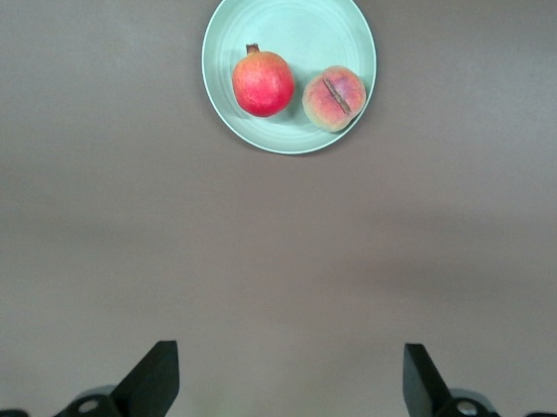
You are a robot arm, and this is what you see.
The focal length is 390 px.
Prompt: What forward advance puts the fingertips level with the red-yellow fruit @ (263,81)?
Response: 31 cm

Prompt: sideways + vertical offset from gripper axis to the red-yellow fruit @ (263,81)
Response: Left by 5 cm, then up by 18 cm

